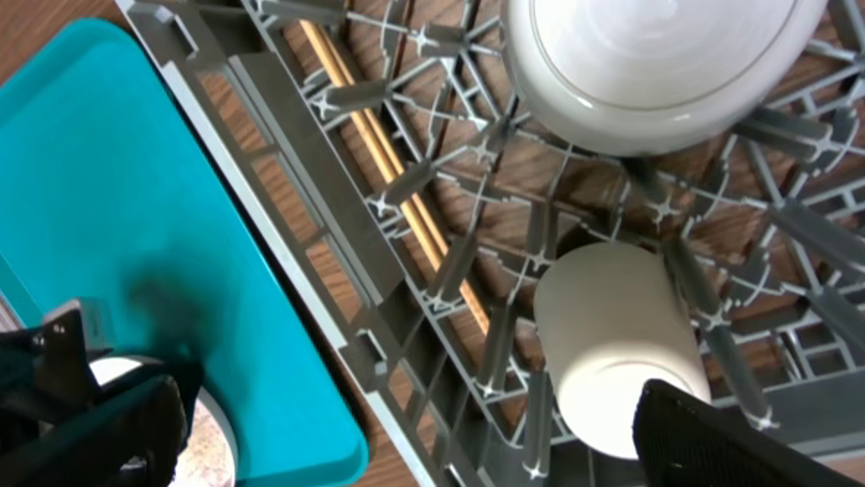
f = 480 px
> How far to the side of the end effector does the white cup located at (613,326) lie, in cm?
8.2 centimetres right
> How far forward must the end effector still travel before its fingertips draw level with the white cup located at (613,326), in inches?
3.3 inches
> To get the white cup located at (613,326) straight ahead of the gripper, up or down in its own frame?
down
